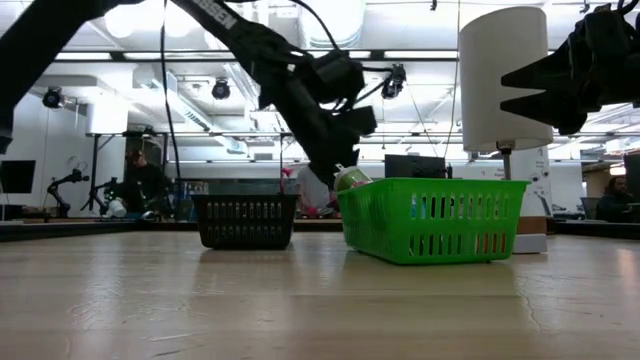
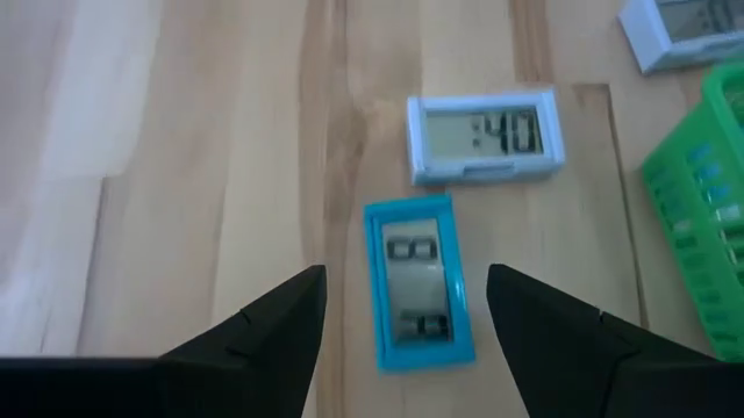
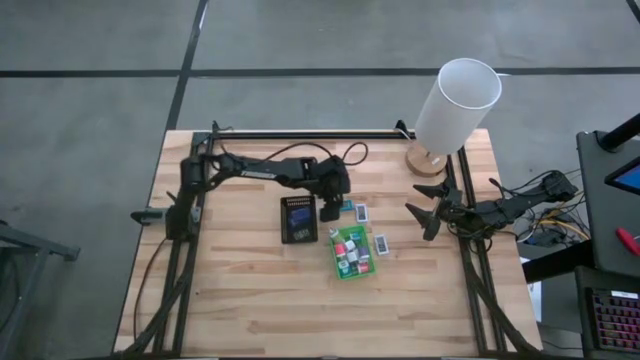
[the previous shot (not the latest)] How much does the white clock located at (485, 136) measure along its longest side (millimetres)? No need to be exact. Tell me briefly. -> Around 62 millimeters long.
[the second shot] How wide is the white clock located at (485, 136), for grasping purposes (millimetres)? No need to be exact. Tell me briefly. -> The white clock located at (485, 136): about 36 millimeters.
